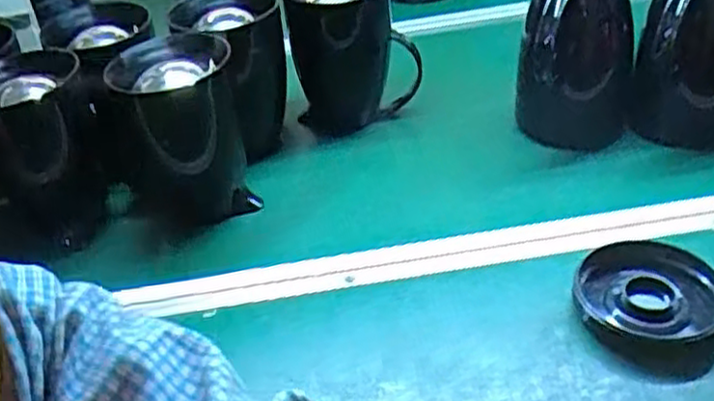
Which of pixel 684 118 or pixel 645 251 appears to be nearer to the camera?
pixel 645 251

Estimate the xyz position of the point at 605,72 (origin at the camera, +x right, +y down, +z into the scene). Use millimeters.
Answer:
(287, -149, 878)

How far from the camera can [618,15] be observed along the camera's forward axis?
85.3 cm

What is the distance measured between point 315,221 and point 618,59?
1.312 feet

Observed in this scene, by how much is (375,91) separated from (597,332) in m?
0.477

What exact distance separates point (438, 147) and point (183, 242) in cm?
33.6

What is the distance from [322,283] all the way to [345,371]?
0.112 meters

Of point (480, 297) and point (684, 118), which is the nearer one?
point (480, 297)

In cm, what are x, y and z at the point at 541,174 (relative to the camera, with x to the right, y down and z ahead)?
(22.3, -3.1, 91.6)

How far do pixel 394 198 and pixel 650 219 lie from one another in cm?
29.4

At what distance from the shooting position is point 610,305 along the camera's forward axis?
0.691 metres

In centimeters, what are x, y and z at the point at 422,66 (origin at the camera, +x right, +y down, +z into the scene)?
(8.5, -17.7, 98.0)

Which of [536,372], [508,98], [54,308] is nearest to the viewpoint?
[54,308]

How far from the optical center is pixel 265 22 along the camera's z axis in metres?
0.862

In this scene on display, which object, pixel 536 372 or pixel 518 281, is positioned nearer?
pixel 536 372

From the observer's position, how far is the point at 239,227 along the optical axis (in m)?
0.853

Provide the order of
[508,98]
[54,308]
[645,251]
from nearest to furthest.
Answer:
[54,308] → [645,251] → [508,98]

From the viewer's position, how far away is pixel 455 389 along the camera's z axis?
62.6 centimetres

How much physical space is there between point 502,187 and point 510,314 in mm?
264

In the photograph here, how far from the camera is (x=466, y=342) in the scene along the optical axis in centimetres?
67.3

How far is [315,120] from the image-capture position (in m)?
1.107

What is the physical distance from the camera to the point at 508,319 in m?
0.688

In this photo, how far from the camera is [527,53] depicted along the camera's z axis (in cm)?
87.9
